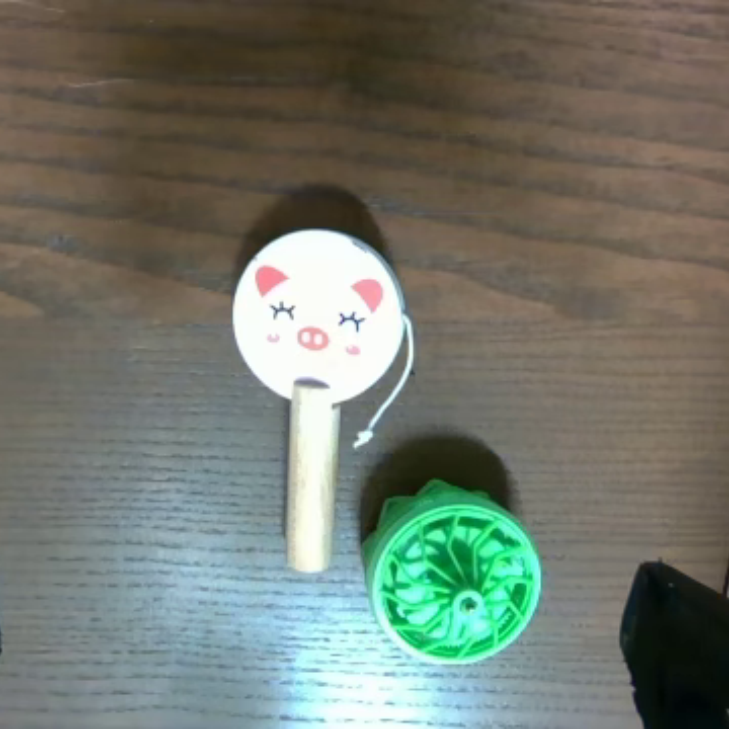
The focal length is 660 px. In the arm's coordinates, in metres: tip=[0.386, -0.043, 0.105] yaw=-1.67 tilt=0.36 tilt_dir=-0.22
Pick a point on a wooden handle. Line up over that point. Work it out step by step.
Wooden handle: pixel (316, 414)
Going straight down, the gripper lands at: (280, 434)
Offset right in the picture ≈ 0.010 m
Offset up in the picture ≈ 0.010 m
Picture right, in the arm's axes = (cos(yaw), sin(yaw)) = (cos(-1.67), sin(-1.67)) = (-0.099, -0.995)
Picture up, in the arm's axes = (-sin(yaw), cos(yaw)) = (0.995, -0.099)
Move = offset right * picture right + offset up * picture up = 0.010 * (-0.099, -0.995) + 0.010 * (0.995, -0.099) = (0.009, -0.011) m
New position = tip + move = (0.386, -0.043) + (0.009, -0.011) = (0.395, -0.054) m
Distance to move = sqrt(0.009^2 + (-0.011)^2) = 0.014 m
Lined up before the move (within 0.02 m)? 0.014 < 0.02, so yes
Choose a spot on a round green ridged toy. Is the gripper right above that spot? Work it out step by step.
Round green ridged toy: pixel (450, 557)
Going straight down, the gripper lands at: (280, 434)
Offset right in the picture ≈ 0.049 m
Offset up in the picture ≈ -0.030 m
Picture right, in the arm's axes = (cos(yaw), sin(yaw)) = (cos(-1.67), sin(-1.67)) = (-0.099, -0.995)
Picture up, in the arm's axes = (-sin(yaw), cos(yaw)) = (0.995, -0.099)
Move = offset right * picture right + offset up * picture up = 0.049 * (-0.099, -0.995) + (-0.030) * (0.995, -0.099) = (-0.035, -0.046) m
New position = tip + move = (0.386, -0.043) + (-0.035, -0.046) = (0.351, -0.089) m
Distance to move = sqrt((-0.035)^2 + (-0.046)^2) = 0.058 m
Lined up (within 0.02 m)? 0.058 >= 0.02, so no
